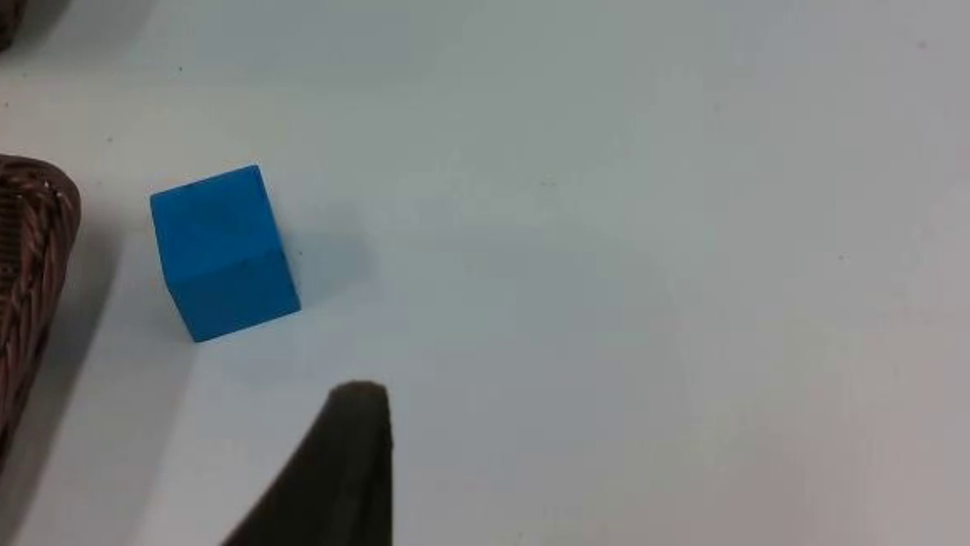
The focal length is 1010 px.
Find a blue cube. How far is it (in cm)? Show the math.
Pixel: (226, 271)
Edges: (199, 182), (243, 328)
Size in pixels = sqrt((243 - 199)^2 + (328 - 182)^2) = 152 px
Real size: about 6.6 cm
Depth = focal length * real size / size in pixels = 1010 * 6.6 / 152 = 43.9 cm
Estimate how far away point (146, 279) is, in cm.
47.0
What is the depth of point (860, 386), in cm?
41.1
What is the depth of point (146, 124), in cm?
53.4
